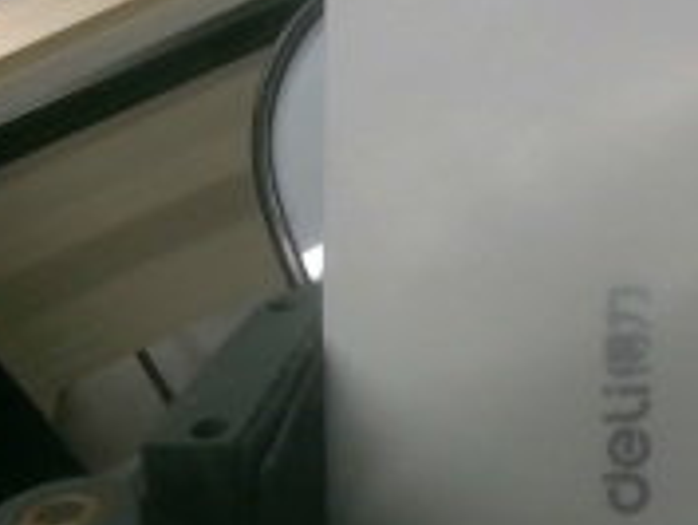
Question: Depth reading at the eraser @ (x=609, y=286)? Answer in a sentence.
Answer: The eraser @ (x=609, y=286) sits about 8.2 centimeters away.

Question: Please determine how far apart point (x=210, y=479) and the eraser @ (x=609, y=286) are. Tell me briefly.
Answer: Somewhere around 4.1 centimeters.

Question: Where along the depth axis is point (x=317, y=199), counting from the camera? Answer in a sentence.
Answer: It's about 12.6 centimeters away.

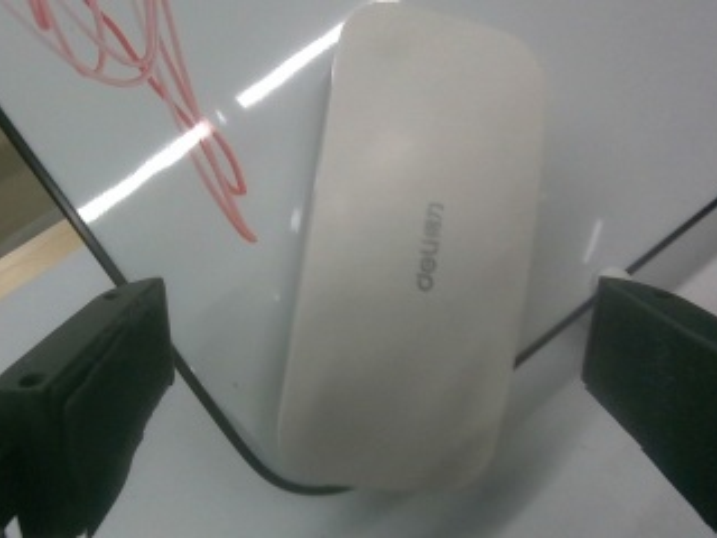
Question: Depth reading at the eraser @ (x=413, y=258)? Answer in a sentence.
Answer: The eraser @ (x=413, y=258) sits about 13.2 centimeters away.

Question: Please determine how far apart the eraser @ (x=413, y=258) and point (x=440, y=505) are. Tell me briefly.
Answer: Somewhere around 9.4 centimeters.

Question: Where along the depth axis is point (x=28, y=187), counting from the camera? Answer in a sentence.
Answer: It's about 124.5 centimeters away.

